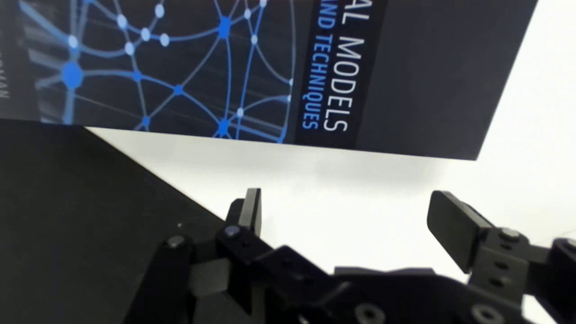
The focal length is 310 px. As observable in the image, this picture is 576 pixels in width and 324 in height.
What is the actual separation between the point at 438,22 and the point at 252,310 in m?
0.136

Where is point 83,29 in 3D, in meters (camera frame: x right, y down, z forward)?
(-0.080, -0.053, 0.123)

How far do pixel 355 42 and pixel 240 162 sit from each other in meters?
0.104

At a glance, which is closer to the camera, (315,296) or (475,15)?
(315,296)

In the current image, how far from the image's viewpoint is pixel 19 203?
200mm

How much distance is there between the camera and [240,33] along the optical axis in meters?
0.128

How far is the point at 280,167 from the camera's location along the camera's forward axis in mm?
203

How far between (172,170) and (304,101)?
107 mm

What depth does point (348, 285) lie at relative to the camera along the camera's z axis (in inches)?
3.18

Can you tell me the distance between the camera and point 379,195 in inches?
8.50

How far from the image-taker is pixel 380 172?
208mm

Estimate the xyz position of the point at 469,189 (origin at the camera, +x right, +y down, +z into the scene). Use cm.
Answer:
(13.2, 2.0, 21.8)

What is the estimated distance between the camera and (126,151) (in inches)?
7.60

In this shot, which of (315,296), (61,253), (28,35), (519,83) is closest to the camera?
(315,296)

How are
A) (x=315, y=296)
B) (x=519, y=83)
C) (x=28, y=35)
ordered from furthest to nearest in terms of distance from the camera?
(x=519, y=83)
(x=28, y=35)
(x=315, y=296)

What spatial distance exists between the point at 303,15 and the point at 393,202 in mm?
146

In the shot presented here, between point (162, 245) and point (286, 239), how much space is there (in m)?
0.130

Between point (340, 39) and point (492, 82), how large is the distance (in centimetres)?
7.5

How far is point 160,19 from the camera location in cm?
12.4

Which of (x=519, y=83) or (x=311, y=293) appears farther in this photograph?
(x=519, y=83)

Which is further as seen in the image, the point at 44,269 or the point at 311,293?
the point at 44,269

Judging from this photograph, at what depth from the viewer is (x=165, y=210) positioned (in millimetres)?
209

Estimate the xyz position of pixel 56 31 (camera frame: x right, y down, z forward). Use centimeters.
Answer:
(-9.0, -5.2, 12.3)
